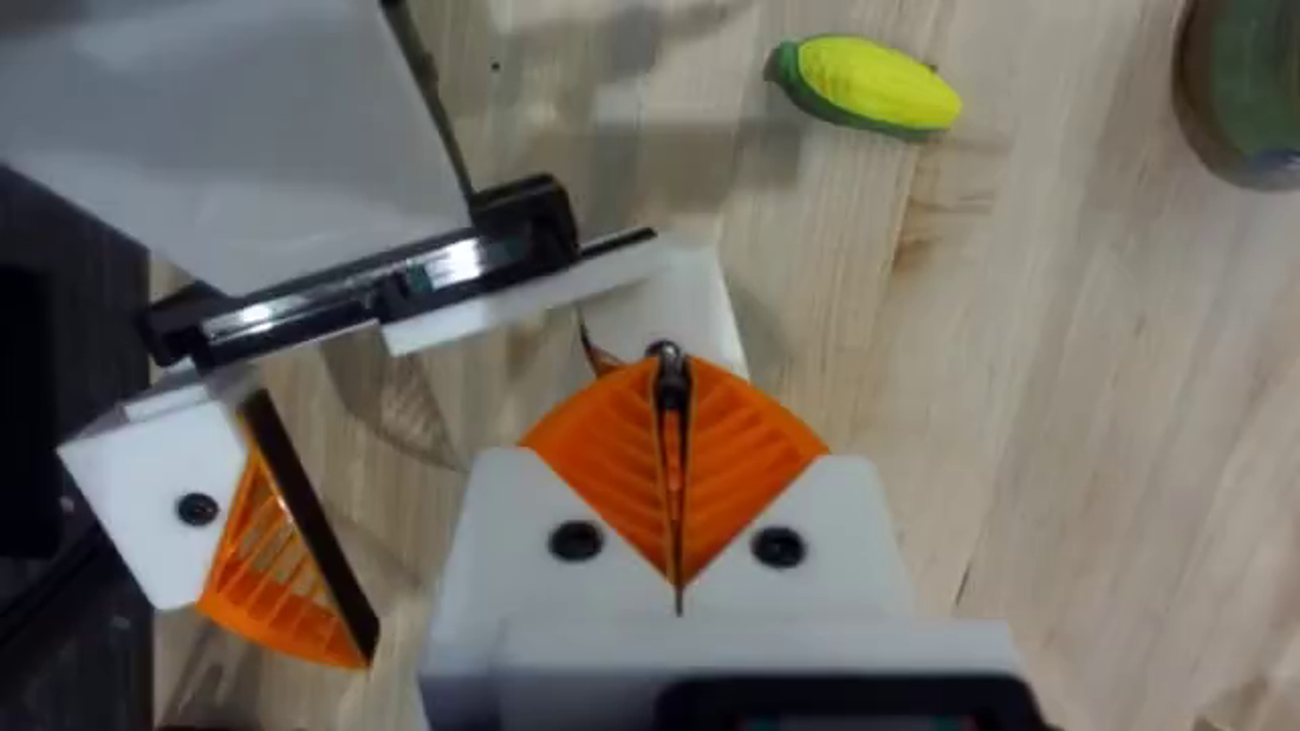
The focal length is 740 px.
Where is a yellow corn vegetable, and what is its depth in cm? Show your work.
Position in the image: (864, 86)
Endpoints: (772, 55), (957, 117)
Size in the image = √((957 - 772)² + (117 - 55)²) = 195 px
True size ≈ 9.0 cm
Distance = focal length · true size / size in the image = 740 · 9.0 / 195 = 34.2 cm
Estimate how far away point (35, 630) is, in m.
0.274
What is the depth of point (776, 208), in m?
0.370
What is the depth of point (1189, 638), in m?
0.466
